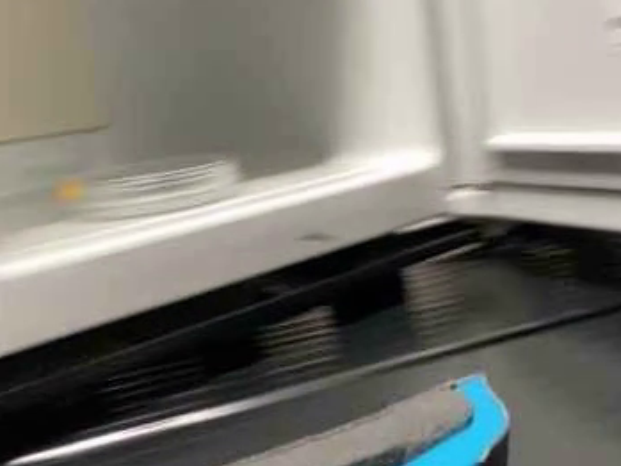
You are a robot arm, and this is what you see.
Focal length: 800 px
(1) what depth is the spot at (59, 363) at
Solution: about 14.4 inches
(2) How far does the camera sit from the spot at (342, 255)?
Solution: about 18.3 inches
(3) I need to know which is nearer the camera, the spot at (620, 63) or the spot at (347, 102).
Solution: the spot at (620, 63)
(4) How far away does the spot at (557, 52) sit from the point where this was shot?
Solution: about 15.5 inches
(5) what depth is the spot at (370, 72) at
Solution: about 20.4 inches
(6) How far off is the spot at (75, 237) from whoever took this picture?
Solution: about 15.7 inches
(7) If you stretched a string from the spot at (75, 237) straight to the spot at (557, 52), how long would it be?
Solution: about 9.9 inches
